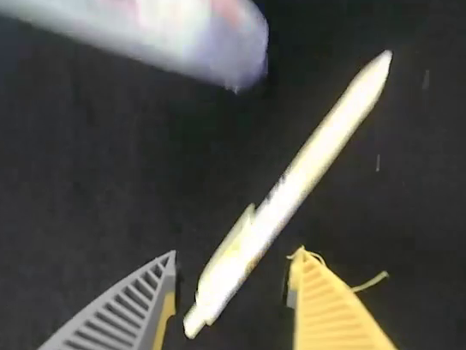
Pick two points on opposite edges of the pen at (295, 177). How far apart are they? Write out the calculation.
True size ≈ 16.2 cm
Opposite edges: (184, 327), (389, 50)
Size in the image = sqrt((389 - 184)^2 + (327 - 50)^2) = 345 px
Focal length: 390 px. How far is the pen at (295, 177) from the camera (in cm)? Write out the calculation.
Distance from the camera = focal length * true size / size in the image = 390 * 16.2 / 345 = 18.3 cm
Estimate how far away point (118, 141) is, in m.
0.201
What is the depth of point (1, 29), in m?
0.217
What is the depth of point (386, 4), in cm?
18.5
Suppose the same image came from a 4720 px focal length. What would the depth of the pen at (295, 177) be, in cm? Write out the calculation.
Distance from the camera = focal length * true size / size in the image = 4720 * 16.2 / 345 = 221.6 cm
